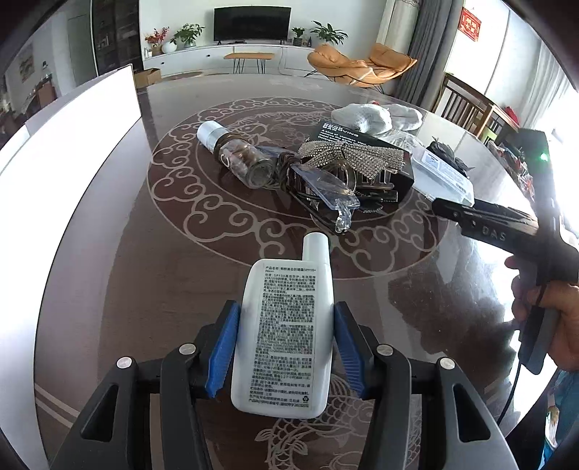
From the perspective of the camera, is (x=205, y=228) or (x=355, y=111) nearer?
(x=205, y=228)

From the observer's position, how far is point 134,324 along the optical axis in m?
0.118

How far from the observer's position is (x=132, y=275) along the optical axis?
0.136 meters

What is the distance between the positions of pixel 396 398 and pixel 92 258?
21.8 centimetres

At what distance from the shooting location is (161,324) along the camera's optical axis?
122 mm

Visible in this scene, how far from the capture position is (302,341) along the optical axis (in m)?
0.097

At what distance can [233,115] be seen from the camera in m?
0.274

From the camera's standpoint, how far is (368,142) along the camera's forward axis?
0.199m

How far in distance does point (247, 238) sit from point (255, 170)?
0.166 feet

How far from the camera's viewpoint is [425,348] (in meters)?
0.127

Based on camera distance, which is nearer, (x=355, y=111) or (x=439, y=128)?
(x=355, y=111)

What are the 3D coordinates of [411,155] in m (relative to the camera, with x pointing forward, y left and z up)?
(0.205, -0.144, 0.106)

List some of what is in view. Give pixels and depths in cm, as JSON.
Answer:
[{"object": "tabletop", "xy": [181, 253], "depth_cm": 15.0}, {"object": "white bottle", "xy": [286, 333], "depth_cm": 9.9}]

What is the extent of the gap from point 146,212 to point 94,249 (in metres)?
0.060

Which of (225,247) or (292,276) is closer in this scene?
(292,276)

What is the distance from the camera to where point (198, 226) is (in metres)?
0.164

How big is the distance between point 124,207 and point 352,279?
0.209 m

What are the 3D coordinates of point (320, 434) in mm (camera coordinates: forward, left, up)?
(95, -21, -107)
